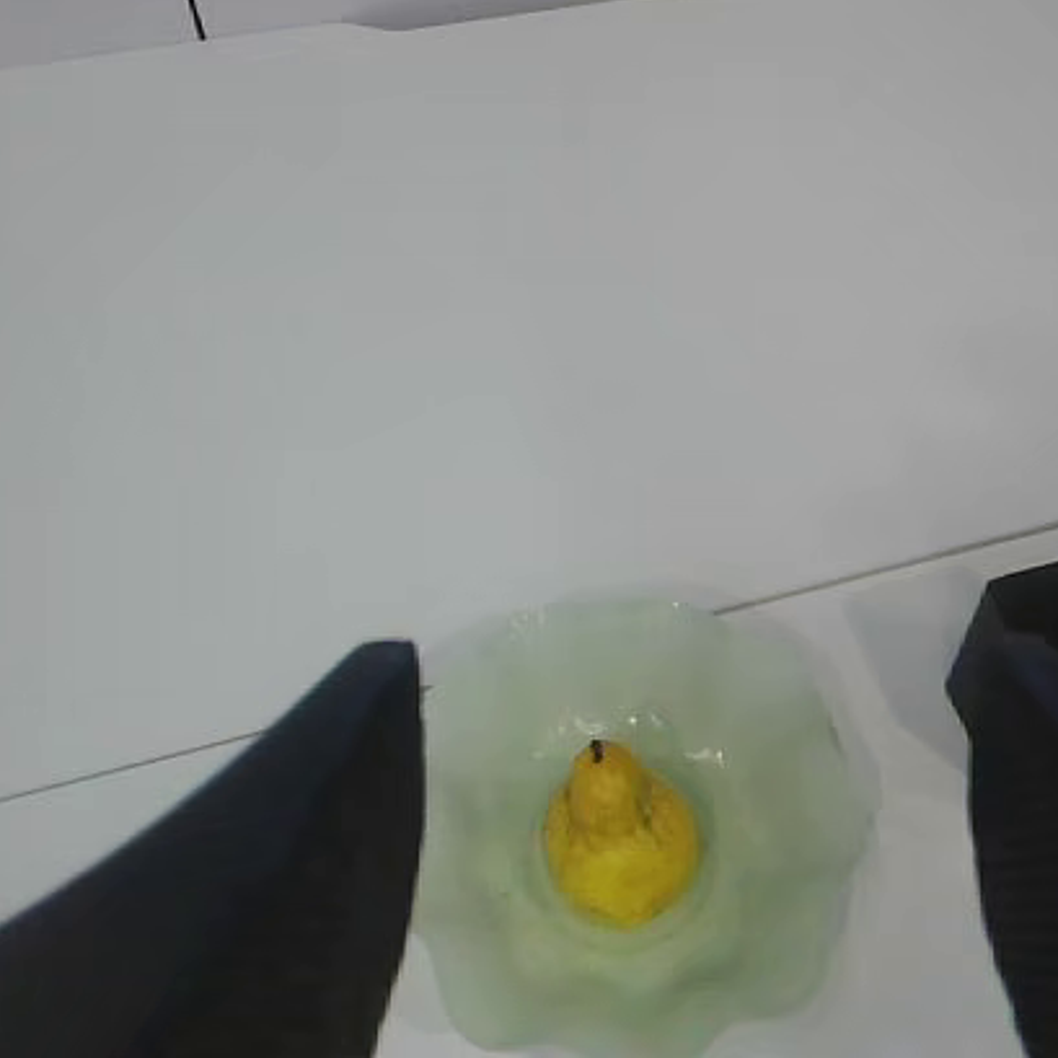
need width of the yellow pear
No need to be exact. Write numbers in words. Seven centimetres
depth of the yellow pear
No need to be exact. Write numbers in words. Fifty-six centimetres
